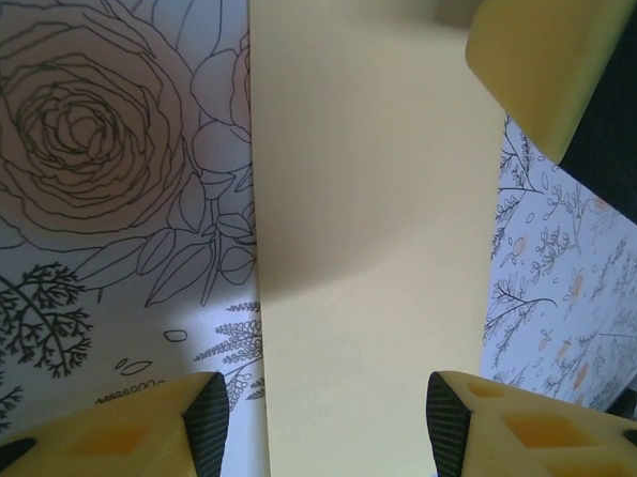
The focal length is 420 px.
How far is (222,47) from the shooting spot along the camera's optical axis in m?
0.081

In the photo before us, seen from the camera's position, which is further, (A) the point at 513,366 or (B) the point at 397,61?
(A) the point at 513,366

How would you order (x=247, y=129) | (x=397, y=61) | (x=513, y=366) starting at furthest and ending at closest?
(x=513, y=366) → (x=397, y=61) → (x=247, y=129)

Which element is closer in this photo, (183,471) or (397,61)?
(183,471)

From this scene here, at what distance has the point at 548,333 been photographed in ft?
0.788

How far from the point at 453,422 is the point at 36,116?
9.0 cm

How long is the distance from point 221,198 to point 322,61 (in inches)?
1.56

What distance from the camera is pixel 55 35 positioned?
0.065m

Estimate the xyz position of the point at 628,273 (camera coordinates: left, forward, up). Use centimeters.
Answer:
(-23.6, 31.3, -2.6)

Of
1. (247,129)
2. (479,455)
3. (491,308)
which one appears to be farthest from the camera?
(491,308)

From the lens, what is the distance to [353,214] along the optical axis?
0.116 m

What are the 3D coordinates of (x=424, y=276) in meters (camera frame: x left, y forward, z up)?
(-0.037, 0.146, -0.013)

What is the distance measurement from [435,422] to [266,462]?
0.060 metres

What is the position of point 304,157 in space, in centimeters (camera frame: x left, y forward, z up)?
(0.3, 10.1, 2.0)

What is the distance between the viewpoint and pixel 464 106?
13.3 centimetres

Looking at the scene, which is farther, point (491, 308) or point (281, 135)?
point (491, 308)

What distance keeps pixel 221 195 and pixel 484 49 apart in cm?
6.9

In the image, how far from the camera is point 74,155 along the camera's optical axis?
2.81 inches

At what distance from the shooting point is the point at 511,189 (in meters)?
0.167

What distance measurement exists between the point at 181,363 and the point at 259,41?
73 millimetres

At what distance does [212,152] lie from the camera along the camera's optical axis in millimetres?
86

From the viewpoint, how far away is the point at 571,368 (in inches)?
11.41
